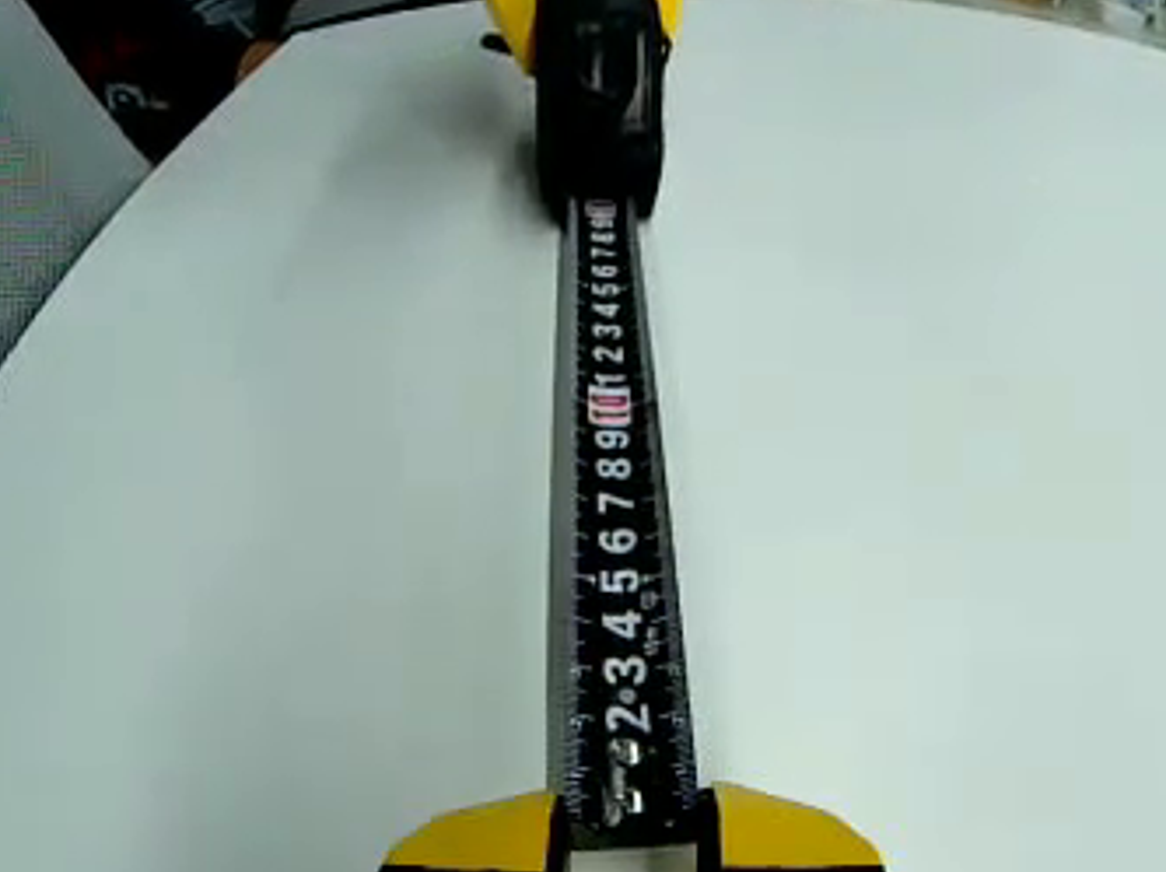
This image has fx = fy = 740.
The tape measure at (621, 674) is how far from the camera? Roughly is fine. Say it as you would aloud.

thirteen centimetres

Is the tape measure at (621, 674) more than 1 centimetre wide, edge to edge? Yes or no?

yes

